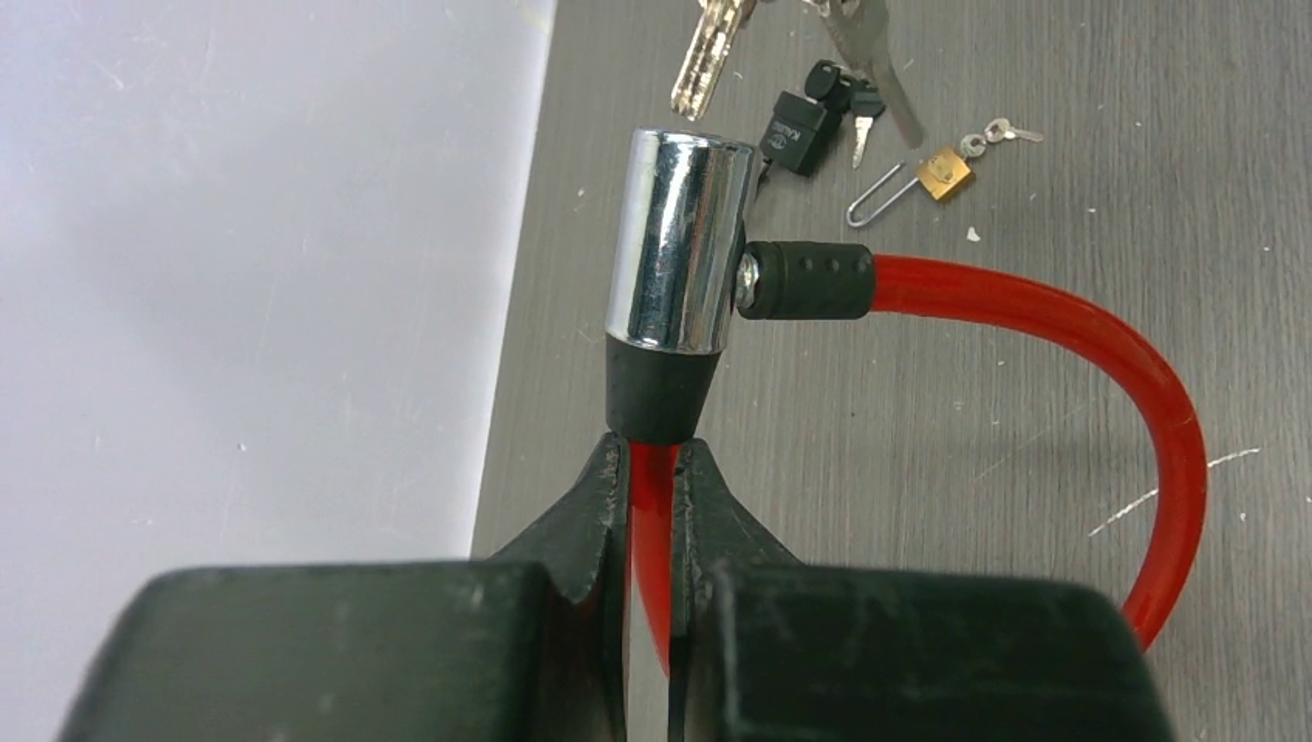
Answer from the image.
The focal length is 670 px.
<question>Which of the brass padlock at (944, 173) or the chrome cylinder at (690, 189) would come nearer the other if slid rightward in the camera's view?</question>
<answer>the chrome cylinder</answer>
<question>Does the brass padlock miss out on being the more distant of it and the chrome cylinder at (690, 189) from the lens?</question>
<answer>no</answer>
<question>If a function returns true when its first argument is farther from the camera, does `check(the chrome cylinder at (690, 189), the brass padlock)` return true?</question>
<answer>no</answer>
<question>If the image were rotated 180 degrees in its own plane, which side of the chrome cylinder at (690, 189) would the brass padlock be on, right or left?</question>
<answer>left</answer>
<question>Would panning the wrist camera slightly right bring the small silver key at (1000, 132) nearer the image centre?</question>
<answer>yes</answer>
